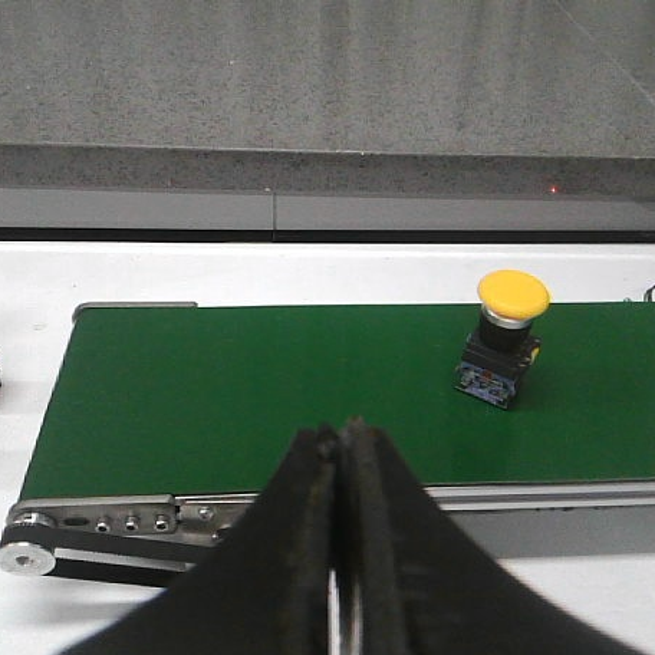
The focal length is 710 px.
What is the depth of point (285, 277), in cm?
61.3
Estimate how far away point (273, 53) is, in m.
0.756
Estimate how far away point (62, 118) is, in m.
0.611
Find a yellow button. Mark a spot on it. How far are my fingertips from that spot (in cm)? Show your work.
Where the fingertips would meet: pixel (334, 516), depth: about 11.6 cm
Yellow button: pixel (513, 295), depth: about 38.8 cm
Ahead = object depth - fingertip depth = 38.8 - 11.6 = 27.2 cm
Right of the fingertips: about 9.7 cm
Down from the fingertips: about -4.4 cm
Total distance = sqrt(ahead^2 + right^2 + down^2) = sqrt(27.2^2 + 9.7^2 + (-4.4)^2) = 29.2 cm
